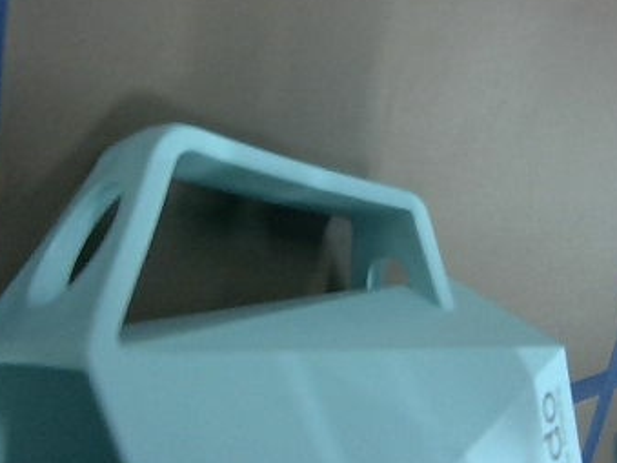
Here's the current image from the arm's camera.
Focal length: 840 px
larger camera distance pixel (443, 102) or pixel (217, 51) ... pixel (443, 102)
larger camera distance pixel (301, 139) or pixel (197, 28) ... pixel (301, 139)
larger camera distance pixel (182, 15) or pixel (395, 70) ... pixel (395, 70)
pixel (204, 22) observed depth (centimetres) ... 15.6
